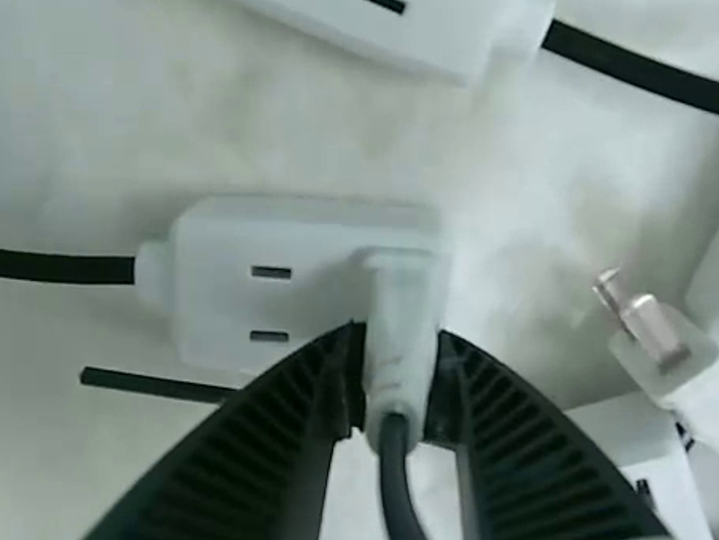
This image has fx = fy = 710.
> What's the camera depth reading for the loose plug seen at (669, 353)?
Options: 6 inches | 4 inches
4 inches
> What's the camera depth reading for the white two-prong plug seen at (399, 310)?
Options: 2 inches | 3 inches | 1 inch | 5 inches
5 inches
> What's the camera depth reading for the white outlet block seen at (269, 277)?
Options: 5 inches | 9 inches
5 inches
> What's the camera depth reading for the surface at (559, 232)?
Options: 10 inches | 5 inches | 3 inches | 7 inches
5 inches
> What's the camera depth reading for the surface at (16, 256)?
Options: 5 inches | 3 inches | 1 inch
5 inches
